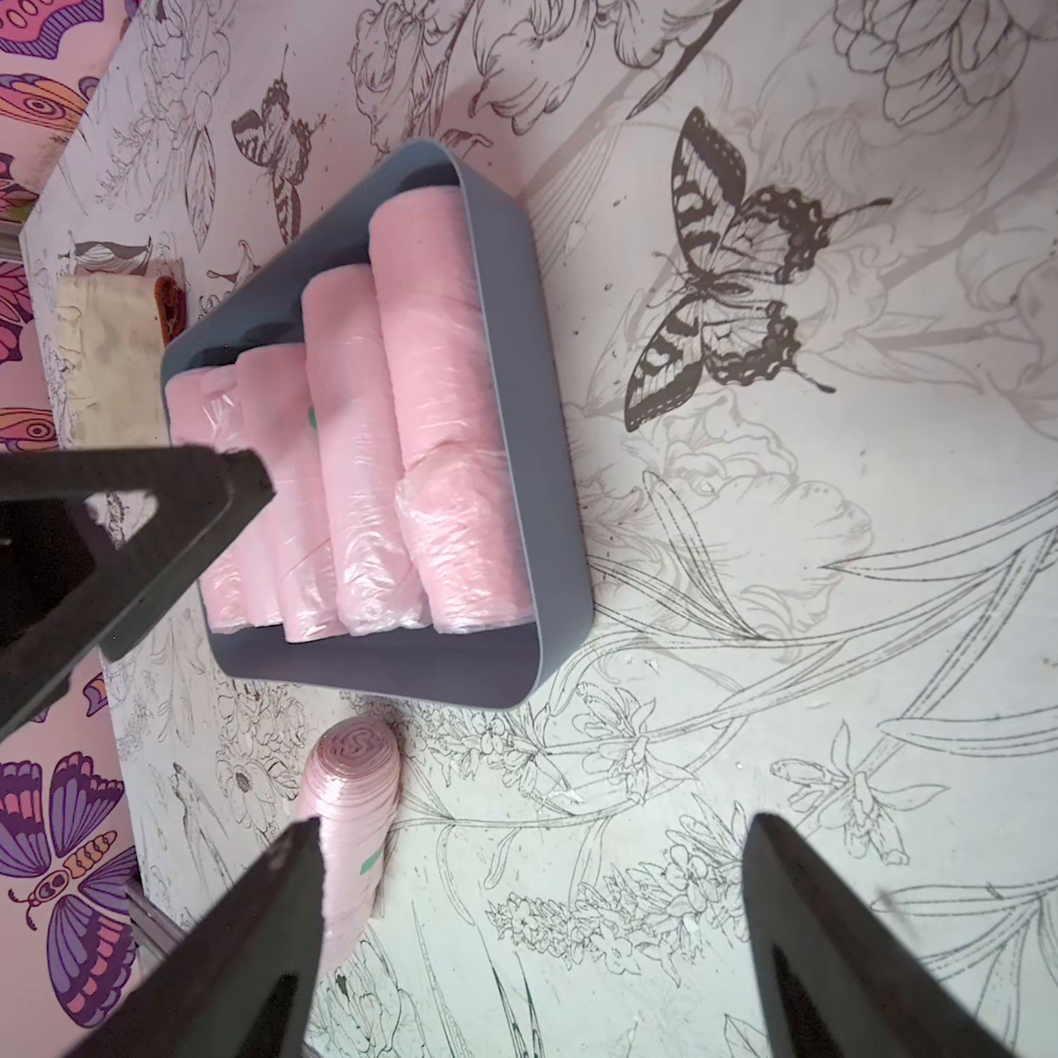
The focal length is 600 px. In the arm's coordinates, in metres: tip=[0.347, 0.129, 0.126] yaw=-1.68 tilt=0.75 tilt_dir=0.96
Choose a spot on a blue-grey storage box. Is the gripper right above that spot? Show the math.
Blue-grey storage box: at (439, 670)
Spot straight below the gripper: (779, 651)
Error right in the image ≈ -0.136 m
Error up in the image ≈ -0.034 m
Image right, in the arm's axes = (cos(yaw), sin(yaw)) = (cos(-1.68), sin(-1.68)) = (-0.109, -0.994)
Image up, in the arm's axes = (-sin(yaw), cos(yaw)) = (0.994, -0.109)
Move = error right × image right + error up × image up = -0.136 × (-0.109, -0.994) + (-0.034) × (0.994, -0.109) = (-0.019, 0.139) m
Target = tip + move = (0.347, 0.129) + (-0.019, 0.139) = (0.328, 0.268) m
Distance to move = √((-0.019)² + 0.139²) = 0.140 m
Lined up (within 0.02 m)? 0.140 ≥ 0.02, so no
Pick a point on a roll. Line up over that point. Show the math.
Roll: at (381, 597)
Spot straight below the gripper: (779, 651)
Error right in the image ≈ -0.140 m
Error up in the image ≈ 0.002 m
Image right, in the arm's axes = (cos(yaw), sin(yaw)) = (cos(-1.68), sin(-1.68)) = (-0.109, -0.994)
Image up, in the arm's axes = (-sin(yaw), cos(yaw)) = (0.994, -0.109)
Move = error right × image right + error up × image up = -0.140 × (-0.109, -0.994) + 0.002 × (0.994, -0.109) = (0.017, 0.139) m
Target = tip + move = (0.347, 0.129) + (0.017, 0.139) = (0.364, 0.268) m
Distance to move = √(0.017² + 0.139²) = 0.140 m
Lined up already (within 0.02 m)? 0.140 ≥ 0.02, so no
